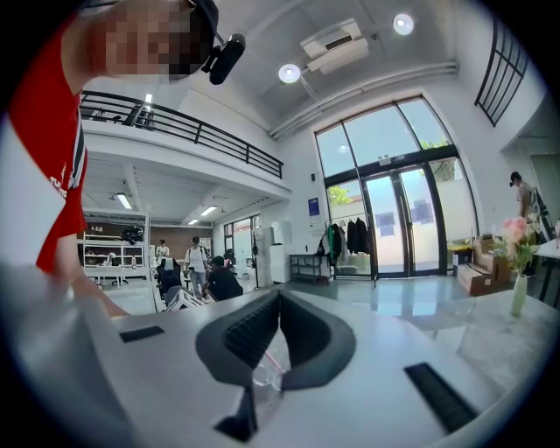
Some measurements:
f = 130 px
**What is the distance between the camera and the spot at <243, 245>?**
5.27 metres

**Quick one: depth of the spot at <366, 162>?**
2.77 metres

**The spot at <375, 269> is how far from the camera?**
2.50 metres

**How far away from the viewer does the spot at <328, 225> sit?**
3.07 metres

